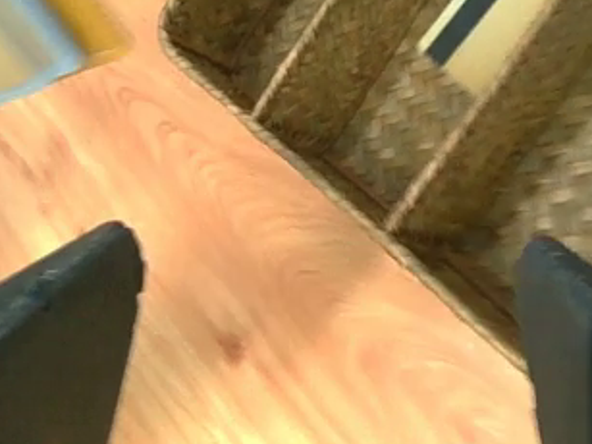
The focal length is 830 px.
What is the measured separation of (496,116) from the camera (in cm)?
30.5

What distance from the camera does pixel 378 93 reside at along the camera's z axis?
38.7 cm

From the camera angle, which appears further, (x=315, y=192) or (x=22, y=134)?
(x=22, y=134)

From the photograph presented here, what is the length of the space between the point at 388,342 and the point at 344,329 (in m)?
0.024

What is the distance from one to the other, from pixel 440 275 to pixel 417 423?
8.2 centimetres

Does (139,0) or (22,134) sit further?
(22,134)

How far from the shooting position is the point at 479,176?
32.6cm

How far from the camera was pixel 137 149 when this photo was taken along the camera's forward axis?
47.9cm

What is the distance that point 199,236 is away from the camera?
443 millimetres

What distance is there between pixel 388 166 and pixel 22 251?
0.846 feet

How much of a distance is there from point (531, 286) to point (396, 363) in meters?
0.233

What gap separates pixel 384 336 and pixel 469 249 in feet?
0.183

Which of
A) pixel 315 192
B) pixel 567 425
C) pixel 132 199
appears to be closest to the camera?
pixel 567 425

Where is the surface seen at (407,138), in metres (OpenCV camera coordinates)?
(0.052, -0.039, 0.376)

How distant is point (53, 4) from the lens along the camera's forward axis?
0.657 ft

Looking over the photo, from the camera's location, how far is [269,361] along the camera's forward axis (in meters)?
0.406

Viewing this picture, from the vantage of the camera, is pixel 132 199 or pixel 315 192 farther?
pixel 132 199

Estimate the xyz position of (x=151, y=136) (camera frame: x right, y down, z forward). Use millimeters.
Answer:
(-81, -49, 475)

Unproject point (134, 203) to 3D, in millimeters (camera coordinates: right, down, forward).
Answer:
(-90, -11, 475)

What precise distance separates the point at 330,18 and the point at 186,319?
18.1 centimetres

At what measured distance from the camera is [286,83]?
13.85 inches

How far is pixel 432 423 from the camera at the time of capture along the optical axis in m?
0.354

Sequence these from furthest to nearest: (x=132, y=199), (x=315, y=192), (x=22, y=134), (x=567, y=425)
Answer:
1. (x=22, y=134)
2. (x=132, y=199)
3. (x=315, y=192)
4. (x=567, y=425)
